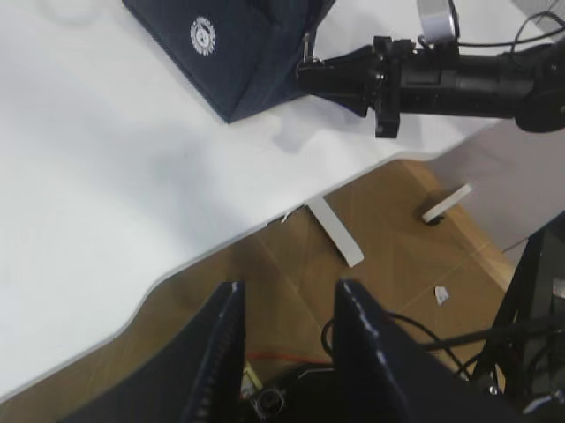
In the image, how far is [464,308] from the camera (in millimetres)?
1315

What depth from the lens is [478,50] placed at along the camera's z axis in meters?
0.693

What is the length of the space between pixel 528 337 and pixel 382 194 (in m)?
0.943

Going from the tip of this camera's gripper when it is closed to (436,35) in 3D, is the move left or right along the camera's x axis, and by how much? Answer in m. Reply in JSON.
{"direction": "right", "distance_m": 0.119}

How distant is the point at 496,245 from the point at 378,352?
4.910 feet

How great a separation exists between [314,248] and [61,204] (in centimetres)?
92.5

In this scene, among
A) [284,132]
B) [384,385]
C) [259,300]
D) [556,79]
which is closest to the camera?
[384,385]

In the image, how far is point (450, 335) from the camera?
49.54 inches

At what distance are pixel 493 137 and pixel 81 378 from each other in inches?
47.35

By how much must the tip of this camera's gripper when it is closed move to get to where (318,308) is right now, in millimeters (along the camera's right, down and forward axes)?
(94, 270, 1053)

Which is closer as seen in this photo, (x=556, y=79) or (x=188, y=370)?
(x=188, y=370)

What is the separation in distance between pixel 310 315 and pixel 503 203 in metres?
0.684

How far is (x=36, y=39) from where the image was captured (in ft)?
1.511

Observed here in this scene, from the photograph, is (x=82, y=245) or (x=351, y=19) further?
(x=351, y=19)

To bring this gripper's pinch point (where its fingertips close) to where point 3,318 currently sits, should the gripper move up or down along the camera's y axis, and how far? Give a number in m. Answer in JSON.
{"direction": "down", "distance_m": 0.059}

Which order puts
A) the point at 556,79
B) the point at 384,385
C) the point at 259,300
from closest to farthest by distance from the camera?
1. the point at 384,385
2. the point at 556,79
3. the point at 259,300

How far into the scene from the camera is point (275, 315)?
3.701ft

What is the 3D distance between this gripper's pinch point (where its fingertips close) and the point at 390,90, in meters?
0.282

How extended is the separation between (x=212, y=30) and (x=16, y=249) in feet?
0.851

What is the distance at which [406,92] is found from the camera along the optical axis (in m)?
0.365

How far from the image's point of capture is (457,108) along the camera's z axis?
372 millimetres

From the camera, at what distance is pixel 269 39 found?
1.277ft

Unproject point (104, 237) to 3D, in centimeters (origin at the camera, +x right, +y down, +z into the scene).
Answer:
(-15.4, 3.5, 37.7)

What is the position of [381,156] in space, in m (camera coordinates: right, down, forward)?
(0.118, -0.049, 0.517)

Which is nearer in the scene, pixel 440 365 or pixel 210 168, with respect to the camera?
pixel 440 365

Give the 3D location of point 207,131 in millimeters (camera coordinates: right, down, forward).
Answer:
(-80, -70, 462)

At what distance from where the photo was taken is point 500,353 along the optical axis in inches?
20.16
